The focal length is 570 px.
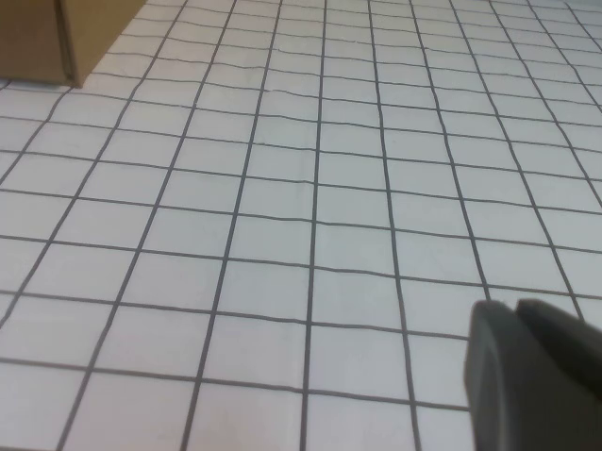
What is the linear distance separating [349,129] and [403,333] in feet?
0.619

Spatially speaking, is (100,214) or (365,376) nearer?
(365,376)

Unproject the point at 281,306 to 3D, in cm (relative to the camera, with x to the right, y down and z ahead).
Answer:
(-1.0, 4.1, 28.9)

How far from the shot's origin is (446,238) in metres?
0.341

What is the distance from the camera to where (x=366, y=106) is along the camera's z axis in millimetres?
454

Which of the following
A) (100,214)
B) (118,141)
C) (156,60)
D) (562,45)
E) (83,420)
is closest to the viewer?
(83,420)

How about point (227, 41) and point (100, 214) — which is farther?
point (227, 41)

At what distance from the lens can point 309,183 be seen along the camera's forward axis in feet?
1.214

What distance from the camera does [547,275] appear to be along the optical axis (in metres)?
0.325

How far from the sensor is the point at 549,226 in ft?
1.176

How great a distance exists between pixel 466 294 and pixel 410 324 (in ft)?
0.132

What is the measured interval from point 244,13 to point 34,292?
387 mm

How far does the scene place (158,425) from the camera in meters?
0.235

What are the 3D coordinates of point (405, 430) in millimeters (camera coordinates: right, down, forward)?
(44, 88, 244)

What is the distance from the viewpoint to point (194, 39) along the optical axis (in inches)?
20.38

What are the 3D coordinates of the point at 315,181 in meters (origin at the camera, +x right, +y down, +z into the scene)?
(0.010, -0.029, 0.372)

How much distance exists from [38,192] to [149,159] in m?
0.070

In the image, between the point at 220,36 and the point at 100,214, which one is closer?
the point at 100,214

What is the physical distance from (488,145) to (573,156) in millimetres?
62

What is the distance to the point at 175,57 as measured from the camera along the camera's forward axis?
1.601ft

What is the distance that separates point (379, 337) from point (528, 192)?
0.171 m

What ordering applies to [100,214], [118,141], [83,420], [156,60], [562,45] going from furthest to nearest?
[562,45] → [156,60] → [118,141] → [100,214] → [83,420]

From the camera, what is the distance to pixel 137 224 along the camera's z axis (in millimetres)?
326
